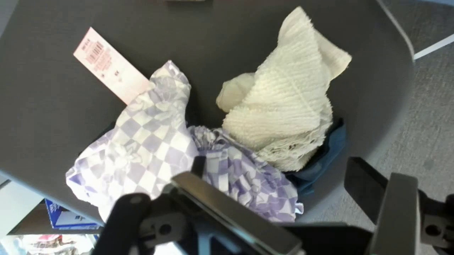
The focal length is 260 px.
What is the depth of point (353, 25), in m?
0.287
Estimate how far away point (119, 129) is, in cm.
24.4
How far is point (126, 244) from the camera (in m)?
0.079
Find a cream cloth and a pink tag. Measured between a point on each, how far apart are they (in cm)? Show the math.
Cream cloth: pixel (283, 106), depth ≈ 22.7 cm
Pink tag: pixel (112, 67), depth ≈ 30.1 cm
Difference in the image plane ≈ 19.0 cm
Depth difference = 30.1 - 22.7 = 7.4 cm
Straight-line distance = √(difference in the image plane² + depth difference²) = √(19.0² + 7.4²) = 20.4 cm
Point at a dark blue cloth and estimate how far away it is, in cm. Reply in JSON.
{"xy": [332, 152], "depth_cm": 30.2}
